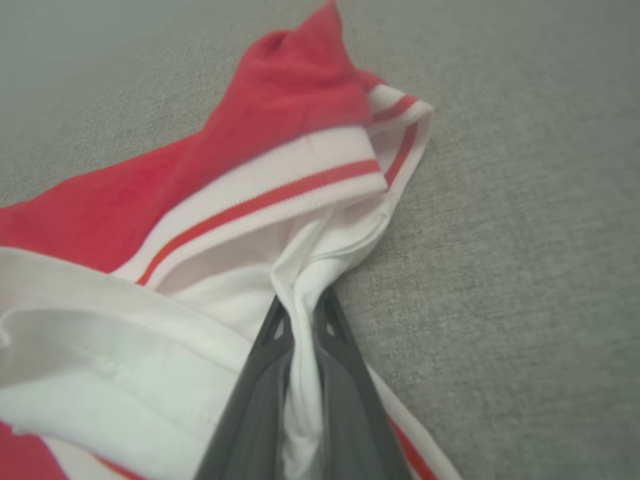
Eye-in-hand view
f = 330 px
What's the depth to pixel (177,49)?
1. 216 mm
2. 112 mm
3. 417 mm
1

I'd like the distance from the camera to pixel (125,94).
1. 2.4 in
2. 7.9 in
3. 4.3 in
2

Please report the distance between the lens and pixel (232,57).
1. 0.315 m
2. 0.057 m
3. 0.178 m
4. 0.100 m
3

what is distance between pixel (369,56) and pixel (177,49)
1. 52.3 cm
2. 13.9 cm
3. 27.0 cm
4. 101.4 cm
2

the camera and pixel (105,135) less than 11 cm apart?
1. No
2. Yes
1

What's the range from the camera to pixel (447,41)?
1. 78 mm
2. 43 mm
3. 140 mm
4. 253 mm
3

